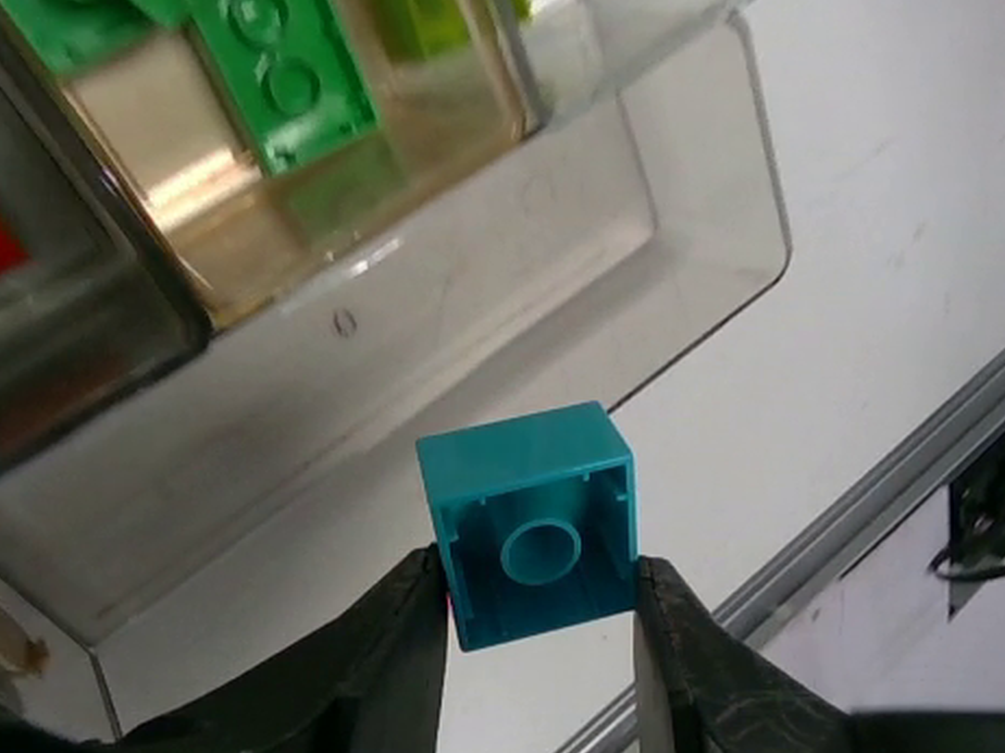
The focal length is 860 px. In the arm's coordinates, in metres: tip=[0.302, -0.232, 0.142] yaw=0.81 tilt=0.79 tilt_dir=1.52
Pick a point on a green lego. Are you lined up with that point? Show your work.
Green lego: at (268, 22)
Where the gripper would land if lowered vertically: (542, 574)
Gap right in the image ≈ 0.002 m
Gap up in the image ≈ 0.094 m
Image right, in the arm's axes = (cos(yaw), sin(yaw)) = (cos(0.81), sin(0.81)) = (0.689, 0.724)
Image up, in the arm's axes = (-sin(yaw), cos(yaw)) = (-0.724, 0.689)
Move = gap right * image right + gap up * image up = 0.002 * (0.689, 0.724) + 0.094 * (-0.724, 0.689) = (-0.067, 0.066) m
New position = tip + move = (0.302, -0.232) + (-0.067, 0.066) = (0.235, -0.166) m
Length of the move = sqrt((-0.067)^2 + 0.066^2) = 0.094 m
Lined up (within 0.02 m)? 0.094 >= 0.02, so no
